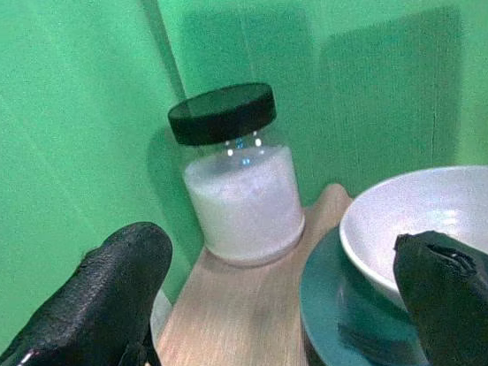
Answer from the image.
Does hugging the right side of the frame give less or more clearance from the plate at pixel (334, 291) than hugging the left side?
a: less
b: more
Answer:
a
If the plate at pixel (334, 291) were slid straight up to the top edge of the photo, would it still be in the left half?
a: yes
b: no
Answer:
b
